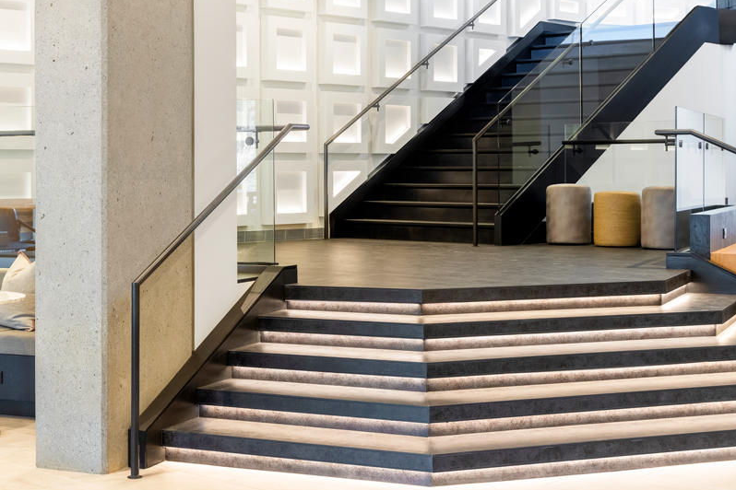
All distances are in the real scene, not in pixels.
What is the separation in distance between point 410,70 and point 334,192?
1.61m

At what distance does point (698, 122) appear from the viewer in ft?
28.8

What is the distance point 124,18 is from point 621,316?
331 cm

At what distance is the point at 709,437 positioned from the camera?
233 inches

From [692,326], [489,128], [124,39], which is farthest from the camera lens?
[489,128]

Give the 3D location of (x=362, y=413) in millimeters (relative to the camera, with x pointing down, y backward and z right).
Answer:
(829, -5824, -32)

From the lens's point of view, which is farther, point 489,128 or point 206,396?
point 489,128

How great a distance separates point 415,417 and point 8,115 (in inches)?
139

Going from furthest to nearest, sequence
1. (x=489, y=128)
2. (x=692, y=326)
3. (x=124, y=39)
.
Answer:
(x=489, y=128), (x=692, y=326), (x=124, y=39)

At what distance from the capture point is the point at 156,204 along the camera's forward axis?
19.3 ft

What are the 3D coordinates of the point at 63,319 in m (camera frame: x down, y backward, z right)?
(0.36, -5.64, -1.48)

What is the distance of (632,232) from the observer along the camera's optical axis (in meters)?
10.5

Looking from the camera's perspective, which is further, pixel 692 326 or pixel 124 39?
pixel 692 326

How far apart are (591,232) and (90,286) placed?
6.11 m

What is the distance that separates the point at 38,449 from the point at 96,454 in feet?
1.11

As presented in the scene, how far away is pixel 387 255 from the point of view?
9108 millimetres

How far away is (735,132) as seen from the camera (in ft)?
42.8

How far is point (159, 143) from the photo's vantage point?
19.3ft

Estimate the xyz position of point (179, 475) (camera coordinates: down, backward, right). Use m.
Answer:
(1.10, -5.61, -0.90)

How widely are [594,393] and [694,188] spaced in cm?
289

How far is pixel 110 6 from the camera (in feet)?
17.8

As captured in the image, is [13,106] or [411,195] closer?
[13,106]

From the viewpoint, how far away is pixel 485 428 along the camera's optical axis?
19.0ft
